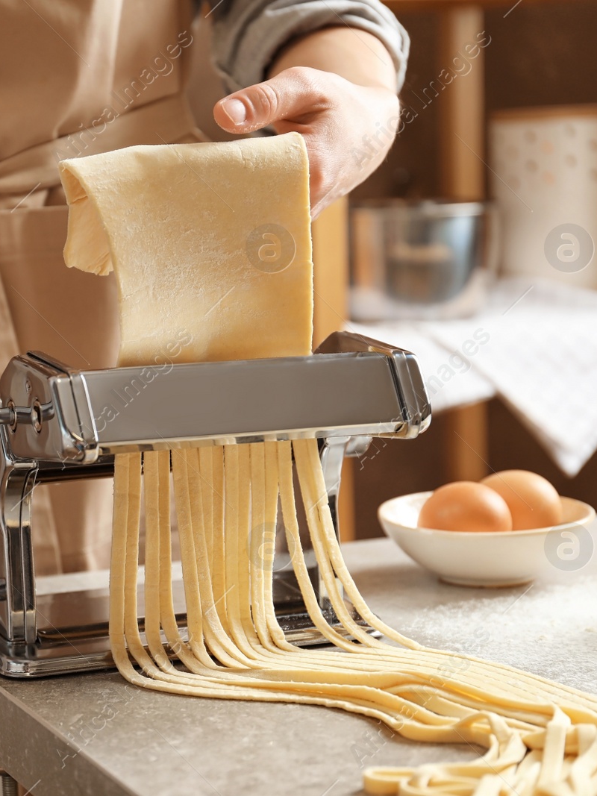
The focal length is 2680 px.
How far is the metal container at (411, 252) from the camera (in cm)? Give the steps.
Edge pixels: (351, 256), (491, 256)
Real size ≈ 11.3 cm
Size in pixels = 491 - 351 = 140 px
Distance = focal length * real size / size in pixels = 2680 * 11.3 / 140 = 216.3 cm
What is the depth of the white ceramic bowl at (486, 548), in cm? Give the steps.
Edge pixels: (378, 514), (593, 520)
Real size ≈ 11.8 cm
Size in pixels = sqrt((593 - 378)^2 + (520 - 514)^2) = 215 px
Distance = focal length * real size / size in pixels = 2680 * 11.8 / 215 = 147.1 cm
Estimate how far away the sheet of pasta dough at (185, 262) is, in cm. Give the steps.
Edge pixels: (64, 248), (310, 248)
Real size ≈ 12.0 cm
Size in pixels = 310 - 64 = 246 px
Distance = focal length * real size / size in pixels = 2680 * 12.0 / 246 = 130.7 cm
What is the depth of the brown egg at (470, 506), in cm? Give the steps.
Edge pixels: (417, 520), (512, 520)
Real size ≈ 5.2 cm
Size in pixels = 512 - 417 = 95 px
Distance = focal length * real size / size in pixels = 2680 * 5.2 / 95 = 146.7 cm
